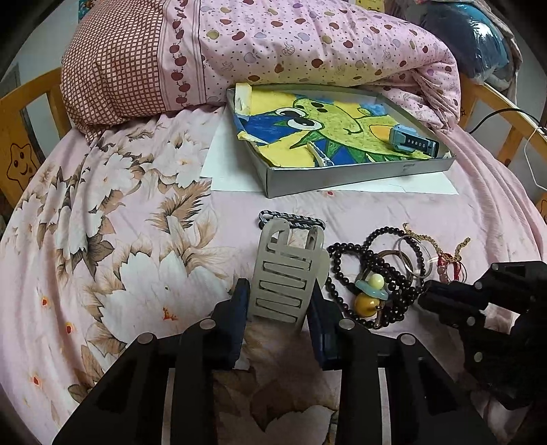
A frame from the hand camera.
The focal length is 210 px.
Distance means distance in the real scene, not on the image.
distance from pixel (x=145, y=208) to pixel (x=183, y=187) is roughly 45 millimetres
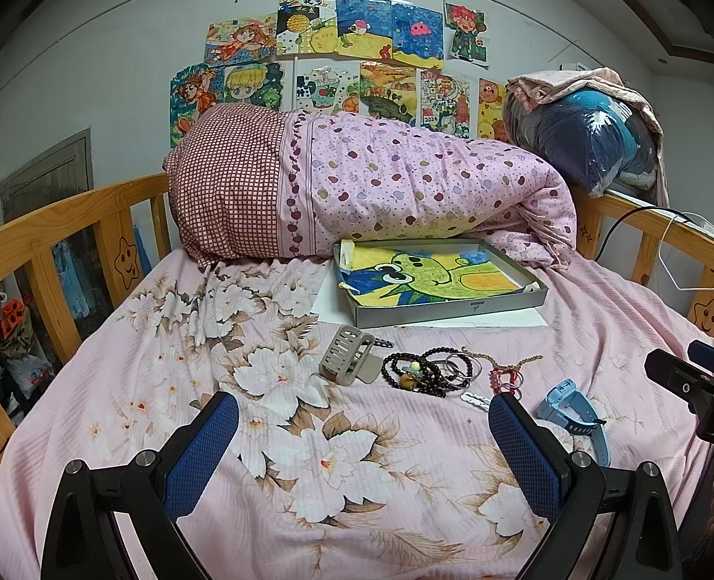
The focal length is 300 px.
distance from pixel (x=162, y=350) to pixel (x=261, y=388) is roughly 149 millimetres
